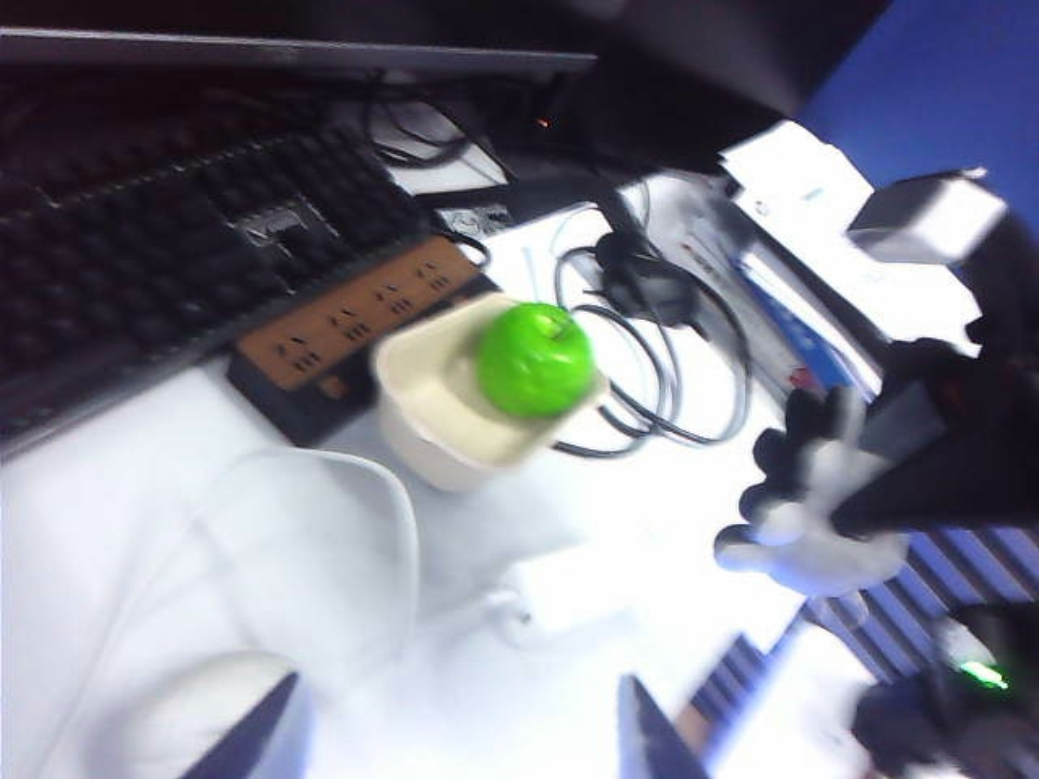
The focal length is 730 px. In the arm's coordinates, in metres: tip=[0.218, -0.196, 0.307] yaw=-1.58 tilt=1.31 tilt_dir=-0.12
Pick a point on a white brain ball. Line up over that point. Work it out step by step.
White brain ball: pixel (195, 714)
Spot straight below the gripper: below the image
Error right in the image ≈ -0.027 m
Error up in the image ≈ 0.072 m
Image right, in the arm's axes = (cos(yaw), sin(yaw)) = (cos(-1.58), sin(-1.58)) = (-0.009, -1.000)
Image up, in the arm's axes = (-sin(yaw), cos(yaw)) = (1.000, -0.009)
Move = error right · image right + error up · image up = -0.027 · (-0.009, -1.000) + 0.072 · (1.000, -0.009) = (0.072, 0.026) m
Goal = tip + move = (0.218, -0.196) + (0.072, 0.026) = (0.290, -0.170) m
Distance to move = √(0.072² + 0.026²) = 0.077 m
Lined up to begin with (within 0.02 m)? 0.077 ≥ 0.02, so no
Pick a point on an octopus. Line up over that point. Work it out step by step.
Octopus: pixel (812, 546)
Spot straight below the gripper: below the image
Error right in the image ≈ 0.169 m
Error up in the image ≈ 0.122 m
Image right, in the arm's axes = (cos(yaw), sin(yaw)) = (cos(-1.58), sin(-1.58)) = (-0.009, -1.000)
Image up, in the arm's axes = (-sin(yaw), cos(yaw)) = (1.000, -0.009)
Move = error right · image right + error up · image up = 0.169 · (-0.009, -1.000) + 0.122 · (1.000, -0.009) = (0.120, -0.170) m
Goal = tip + move = (0.218, -0.196) + (0.120, -0.170) = (0.338, -0.366) m
Distance to move = √(0.120² + (-0.170)²) = 0.208 m
Lined up to begin with (within 0.02 m)? 0.208 ≥ 0.02, so no
